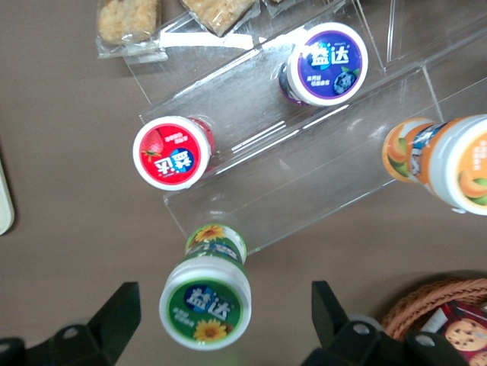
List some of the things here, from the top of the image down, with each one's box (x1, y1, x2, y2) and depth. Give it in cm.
1. clear plastic tray: [141, 0, 487, 252], 24.3 cm
2. wrapped rice cracker: [97, 0, 161, 57], 30.5 cm
3. white plastic object: [285, 22, 368, 106], 20.1 cm
4. white plastic object: [383, 114, 487, 215], 15.7 cm
5. white plastic object: [132, 116, 214, 191], 21.3 cm
6. white plastic object: [0, 161, 14, 235], 39.4 cm
7. white plastic object: [159, 224, 251, 351], 16.9 cm
8. brown wicker basket: [382, 278, 487, 341], 37.1 cm
9. red cookie package: [421, 301, 487, 366], 34.3 cm

